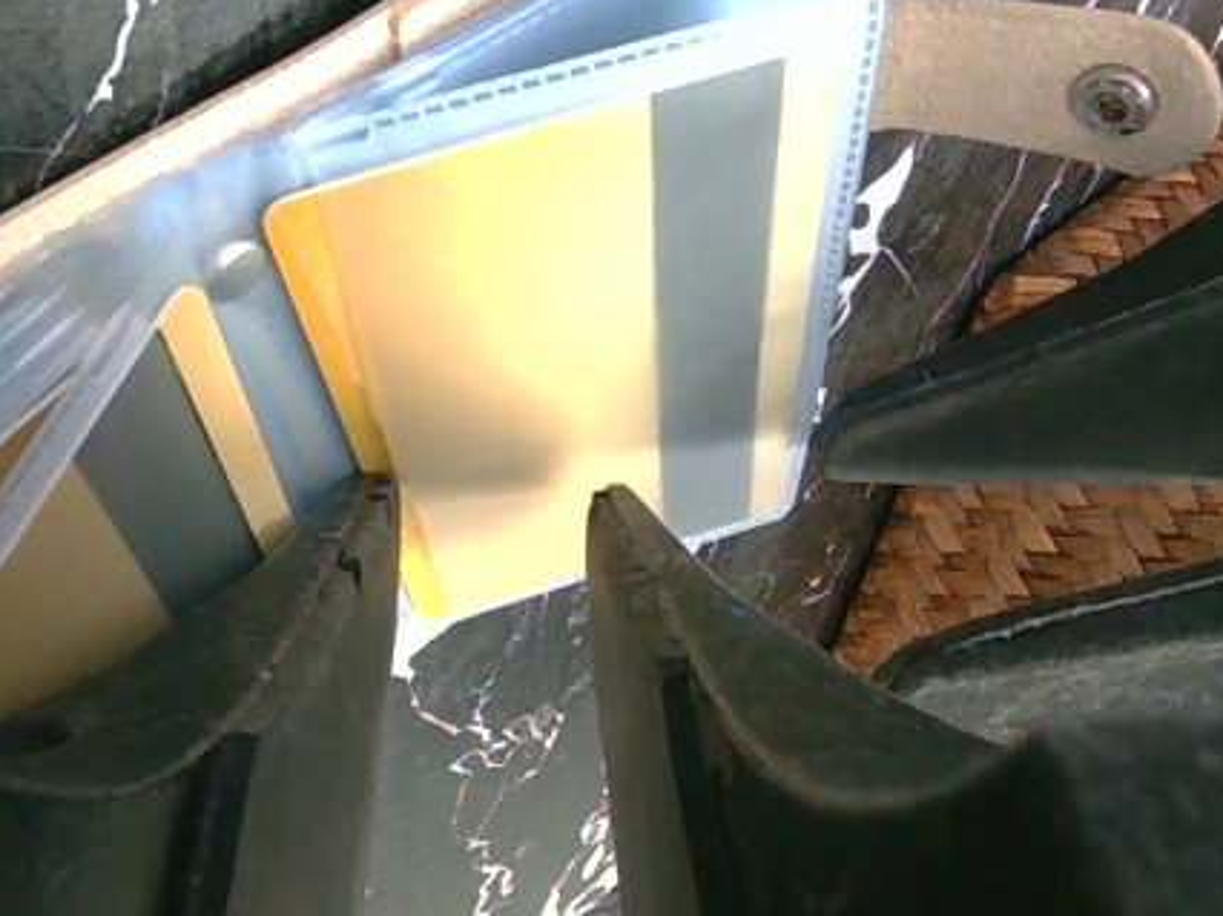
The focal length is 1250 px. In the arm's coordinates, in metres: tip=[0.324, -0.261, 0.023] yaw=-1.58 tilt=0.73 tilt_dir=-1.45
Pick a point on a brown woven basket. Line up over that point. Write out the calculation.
Brown woven basket: pixel (994, 549)
Where the gripper would land: (480, 498)
Error right in the image: about 0.151 m
Error up in the image: about -0.133 m
Image right, in the arm's axes = (cos(yaw), sin(yaw)) = (cos(-1.58), sin(-1.58)) = (-0.009, -1.000)
Image up, in the arm's axes = (-sin(yaw), cos(yaw)) = (1.000, -0.009)
Move = error right * image right + error up * image up = 0.151 * (-0.009, -1.000) + (-0.133) * (1.000, -0.009) = (-0.134, -0.150) m
New position = tip + move = (0.324, -0.261) + (-0.134, -0.150) = (0.190, -0.411) m
Distance to move = sqrt((-0.134)^2 + (-0.150)^2) = 0.201 m
Already lined up (within 0.02 m)? 0.201 >= 0.02, so no
